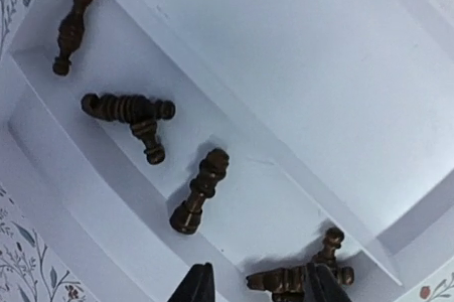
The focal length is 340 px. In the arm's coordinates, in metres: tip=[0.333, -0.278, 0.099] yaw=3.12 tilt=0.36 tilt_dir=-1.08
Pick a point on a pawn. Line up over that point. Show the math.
Pawn: pixel (72, 26)
Where the gripper would land: (289, 185)
Gap right in the picture ≈ -0.135 m
Gap up in the picture ≈ 0.088 m
Picture right, in the arm's axes = (cos(yaw), sin(yaw)) = (cos(3.12), sin(3.12)) = (-1.000, 0.022)
Picture up, in the arm's axes = (-sin(yaw), cos(yaw)) = (-0.022, -1.000)
Move = gap right × picture right + gap up × picture up = -0.135 × (-1.000, 0.022) + 0.088 × (-0.022, -1.000) = (0.133, -0.091) m
New position = tip + move = (0.333, -0.278) + (0.133, -0.091) = (0.466, -0.369) m
Length of the move = √(0.133² + (-0.091)²) = 0.161 m
Lined up to begin with (within 0.02 m)? 0.161 ≥ 0.02, so no
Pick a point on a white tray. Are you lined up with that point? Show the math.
White tray: pixel (360, 120)
Where the gripper would land: (289, 185)
Gap right in the picture ≈ 0.035 m
Gap up in the picture ≈ 0.032 m
Picture right, in the arm's axes = (cos(yaw), sin(yaw)) = (cos(3.12), sin(3.12)) = (-1.000, 0.022)
Picture up, in the arm's axes = (-sin(yaw), cos(yaw)) = (-0.022, -1.000)
Move = gap right × picture right + gap up × picture up = 0.035 × (-1.000, 0.022) + 0.032 × (-0.022, -1.000) = (-0.036, -0.031) m
New position = tip + move = (0.333, -0.278) + (-0.036, -0.031) = (0.297, -0.309) m
Length of the move = √((-0.036)² + (-0.031)²) = 0.048 m
Lined up (within 0.02 m)? 0.048 ≥ 0.02, so no
